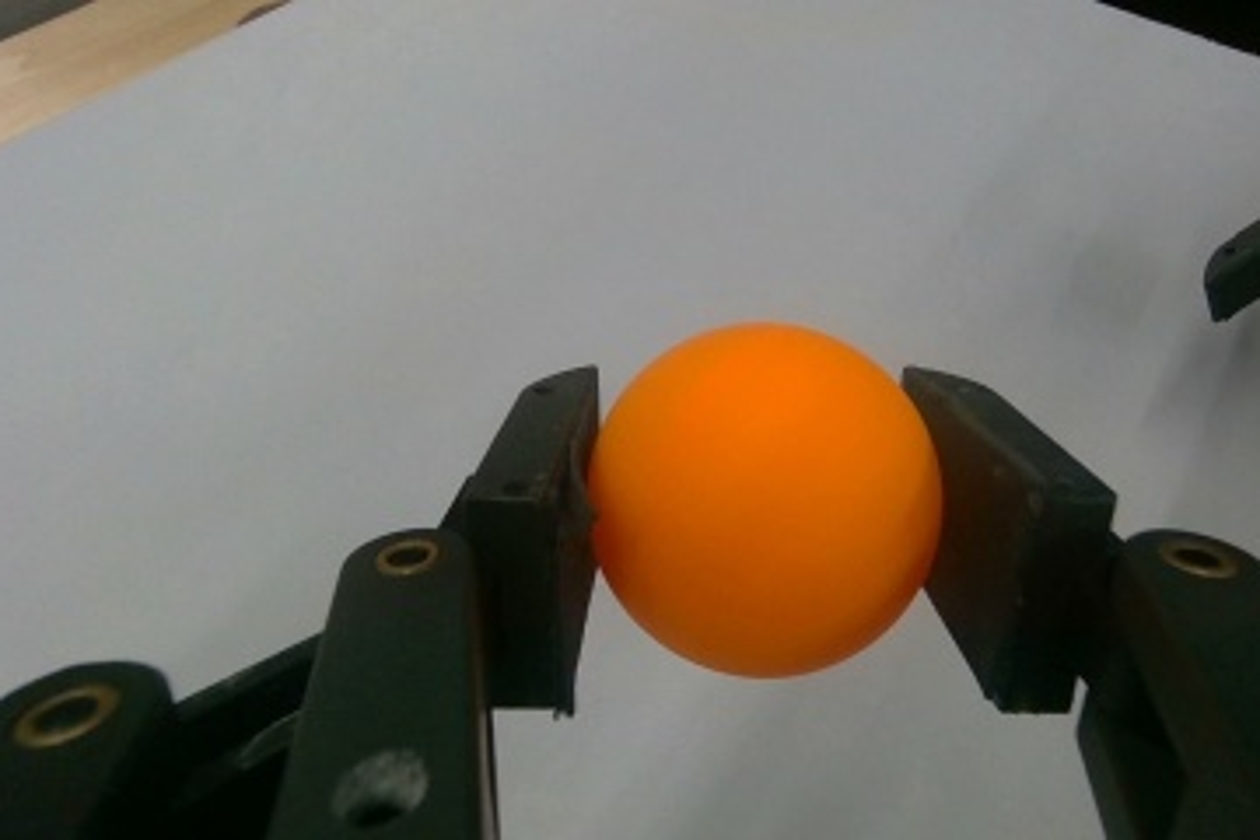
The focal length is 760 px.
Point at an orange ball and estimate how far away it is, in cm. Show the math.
Location: (761, 463)
Endpoints: (593, 498), (939, 498)
Apparent size = 939 - 593 = 346 px
Actual size ≈ 4.0 cm
Depth = focal length * actual size / apparent size = 760 * 4.0 / 346 = 8.8 cm
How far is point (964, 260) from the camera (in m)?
0.274
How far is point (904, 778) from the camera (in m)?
0.177
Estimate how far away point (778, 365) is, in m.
0.088
